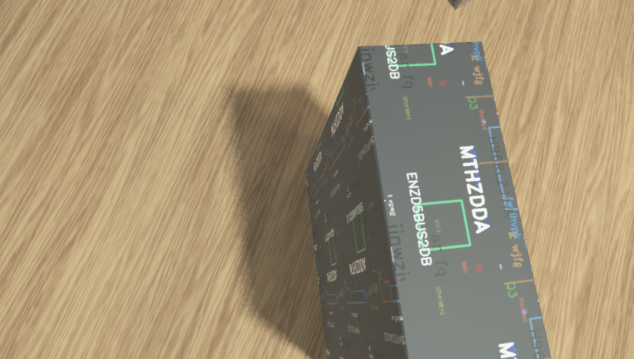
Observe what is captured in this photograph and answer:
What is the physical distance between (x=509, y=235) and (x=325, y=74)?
28.4 centimetres

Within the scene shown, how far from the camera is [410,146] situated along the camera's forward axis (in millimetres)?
210

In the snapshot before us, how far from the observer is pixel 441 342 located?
0.191m

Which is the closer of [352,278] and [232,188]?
[352,278]

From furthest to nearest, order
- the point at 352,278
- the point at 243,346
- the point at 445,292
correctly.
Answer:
the point at 243,346 → the point at 352,278 → the point at 445,292

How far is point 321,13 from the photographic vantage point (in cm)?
46.8

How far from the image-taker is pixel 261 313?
1.286 feet

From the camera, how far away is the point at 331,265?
33.5 cm

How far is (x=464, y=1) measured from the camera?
1.587 ft

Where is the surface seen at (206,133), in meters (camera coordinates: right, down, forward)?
(-0.095, -0.040, 0.423)

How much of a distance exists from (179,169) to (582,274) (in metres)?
0.366

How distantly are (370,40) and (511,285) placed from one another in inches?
12.65

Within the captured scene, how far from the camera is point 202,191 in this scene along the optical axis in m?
0.410

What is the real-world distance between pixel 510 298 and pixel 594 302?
0.292 metres

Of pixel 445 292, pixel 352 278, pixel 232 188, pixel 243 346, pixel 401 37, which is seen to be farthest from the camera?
pixel 401 37

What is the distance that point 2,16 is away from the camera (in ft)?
1.394

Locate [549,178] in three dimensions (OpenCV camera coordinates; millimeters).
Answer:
(217, -1, 457)

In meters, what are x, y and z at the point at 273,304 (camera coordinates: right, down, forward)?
(-0.035, 0.101, 0.395)

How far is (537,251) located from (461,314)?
0.918 feet

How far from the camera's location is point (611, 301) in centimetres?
43.5

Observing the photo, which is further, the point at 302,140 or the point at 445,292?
the point at 302,140

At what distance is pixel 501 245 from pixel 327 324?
20.0cm

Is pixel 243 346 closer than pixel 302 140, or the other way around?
pixel 243 346
